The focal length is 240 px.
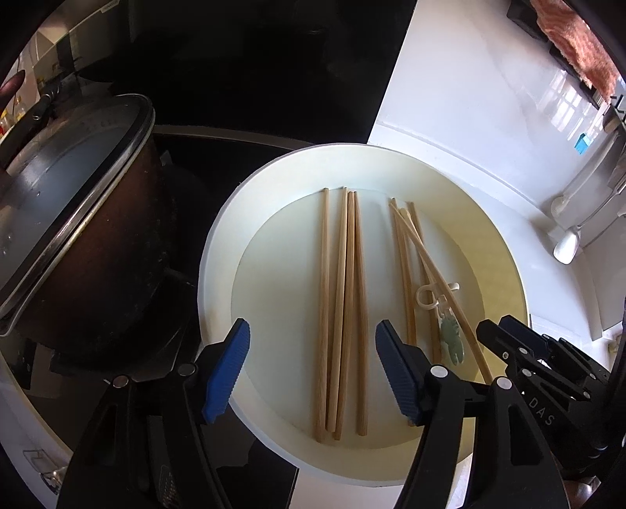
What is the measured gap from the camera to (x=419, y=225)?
0.249m

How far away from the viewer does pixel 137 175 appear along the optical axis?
3.53 inches

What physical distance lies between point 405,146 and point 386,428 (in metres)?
0.397

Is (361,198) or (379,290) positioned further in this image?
(361,198)

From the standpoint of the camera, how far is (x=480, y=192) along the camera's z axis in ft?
1.189

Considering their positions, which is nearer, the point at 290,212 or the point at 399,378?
the point at 399,378

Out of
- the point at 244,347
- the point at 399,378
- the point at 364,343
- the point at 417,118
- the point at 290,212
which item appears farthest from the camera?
the point at 417,118

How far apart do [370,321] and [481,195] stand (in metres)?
0.357

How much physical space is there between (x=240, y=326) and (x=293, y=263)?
0.106m

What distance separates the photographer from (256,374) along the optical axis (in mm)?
158

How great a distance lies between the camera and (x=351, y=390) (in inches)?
6.43

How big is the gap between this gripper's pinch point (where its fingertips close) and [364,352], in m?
0.072

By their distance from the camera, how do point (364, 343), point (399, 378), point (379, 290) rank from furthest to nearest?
1. point (379, 290)
2. point (364, 343)
3. point (399, 378)

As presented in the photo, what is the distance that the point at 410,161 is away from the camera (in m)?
0.226

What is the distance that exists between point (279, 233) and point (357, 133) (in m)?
0.186

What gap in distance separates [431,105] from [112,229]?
41.3 centimetres

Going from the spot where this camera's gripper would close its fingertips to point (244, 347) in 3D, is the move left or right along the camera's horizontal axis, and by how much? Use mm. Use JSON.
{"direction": "left", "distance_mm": 32}

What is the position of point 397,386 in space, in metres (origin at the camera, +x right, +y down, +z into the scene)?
(0.034, 0.050, 0.083)

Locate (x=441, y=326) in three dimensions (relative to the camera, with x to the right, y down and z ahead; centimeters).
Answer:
(11.1, 5.6, 18.2)

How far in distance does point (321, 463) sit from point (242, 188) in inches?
7.46

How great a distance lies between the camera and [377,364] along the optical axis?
0.176 metres

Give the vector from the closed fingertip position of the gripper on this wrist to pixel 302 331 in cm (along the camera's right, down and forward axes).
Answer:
(-0.8, 1.9, 5.0)

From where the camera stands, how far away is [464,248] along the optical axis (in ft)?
0.802

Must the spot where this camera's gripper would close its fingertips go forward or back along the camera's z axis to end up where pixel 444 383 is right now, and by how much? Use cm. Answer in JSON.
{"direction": "back", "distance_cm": 6.5}

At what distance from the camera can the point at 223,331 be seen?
14.8 centimetres

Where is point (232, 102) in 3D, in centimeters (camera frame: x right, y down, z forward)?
(-11.5, -22.7, 27.5)

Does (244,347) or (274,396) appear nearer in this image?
(244,347)
